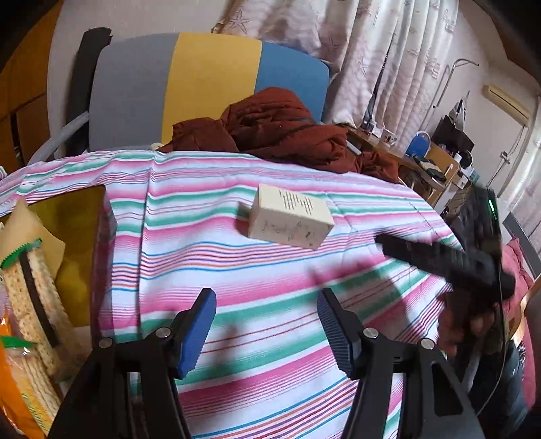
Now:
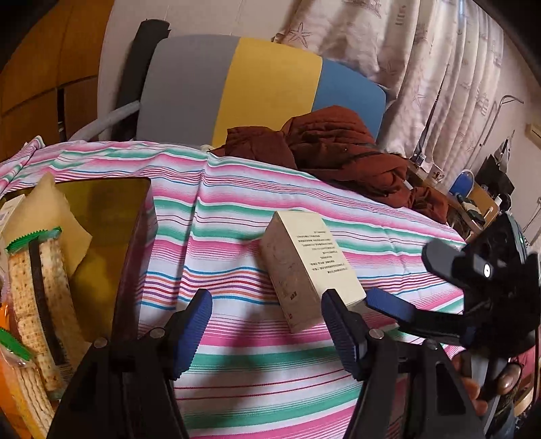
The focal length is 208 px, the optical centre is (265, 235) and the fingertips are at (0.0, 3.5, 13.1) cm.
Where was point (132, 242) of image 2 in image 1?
[96, 242]
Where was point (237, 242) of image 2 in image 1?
[185, 225]
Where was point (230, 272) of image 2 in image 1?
[182, 249]
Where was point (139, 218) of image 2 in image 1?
[100, 220]
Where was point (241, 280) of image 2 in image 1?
[192, 254]
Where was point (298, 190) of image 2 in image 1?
[239, 171]
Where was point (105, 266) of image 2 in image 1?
[78, 268]
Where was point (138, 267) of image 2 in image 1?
[105, 262]
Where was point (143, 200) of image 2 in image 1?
[102, 205]
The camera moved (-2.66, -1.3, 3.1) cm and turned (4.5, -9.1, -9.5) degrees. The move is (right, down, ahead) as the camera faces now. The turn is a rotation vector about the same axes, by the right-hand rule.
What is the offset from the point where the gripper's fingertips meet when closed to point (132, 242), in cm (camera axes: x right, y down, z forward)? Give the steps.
In image 1: (96, 242)
Lens distortion: too large to triangulate
Estimated depth ≈ 12.0 cm
Right of the camera ≈ -9.1 cm
Down from the camera ≈ 0.5 cm
Offset = (right, down, depth) - fingertips = (-9.1, 0.5, 12.0) - (0.0, 3.5, 13.1) = (-9.1, -3.0, -1.1) cm
If I closed now, would that point be between the fingertips? no
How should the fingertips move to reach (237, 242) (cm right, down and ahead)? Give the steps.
In image 1: (185, 225)
Lens distortion: too large to triangulate
Estimated depth ≈ 21.3 cm
Right of the camera ≈ -3.0 cm
Down from the camera ≈ 0.8 cm
Offset = (right, down, depth) - fingertips = (-3.0, 0.8, 21.3) - (0.0, 3.5, 13.1) = (-3.0, -2.7, 8.2) cm
If I closed now, would that point be between the fingertips? no
